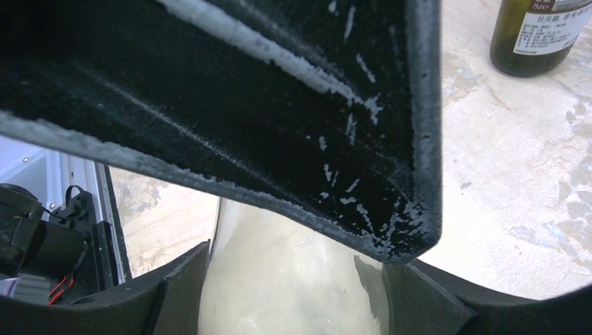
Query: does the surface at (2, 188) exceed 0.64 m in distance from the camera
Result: no
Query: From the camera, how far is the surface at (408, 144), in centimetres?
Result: It's about 4.6 cm away.
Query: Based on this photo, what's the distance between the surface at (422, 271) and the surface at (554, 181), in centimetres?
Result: It's about 26.6 cm.
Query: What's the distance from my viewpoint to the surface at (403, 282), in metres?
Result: About 0.107 m.
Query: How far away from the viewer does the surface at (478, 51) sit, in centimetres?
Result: About 36.8 cm.
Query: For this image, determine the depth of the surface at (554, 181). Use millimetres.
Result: About 276 mm from the camera.
